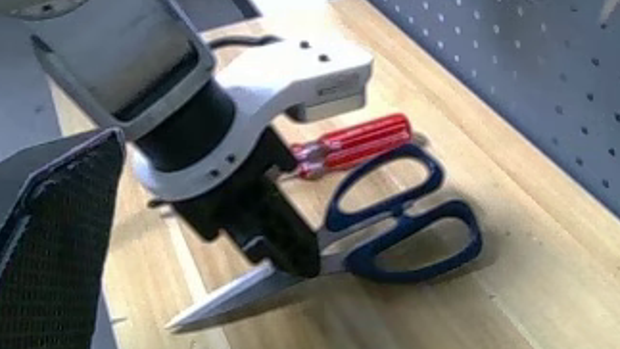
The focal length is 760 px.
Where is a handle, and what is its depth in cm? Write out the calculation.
Position in the image: (365, 259)
Edge pixels: (346, 270), (478, 227)
Apparent size = sqrt((478 - 346)^2 + (270 - 227)^2) = 139 px
Physical size: about 8.2 cm
Depth = focal length * physical size / apparent size = 760 * 8.2 / 139 = 44.8 cm
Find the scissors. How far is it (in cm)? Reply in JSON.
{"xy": [250, 294], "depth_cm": 40.3}
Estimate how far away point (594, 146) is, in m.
0.459
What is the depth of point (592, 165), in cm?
46.5
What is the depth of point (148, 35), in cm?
31.4
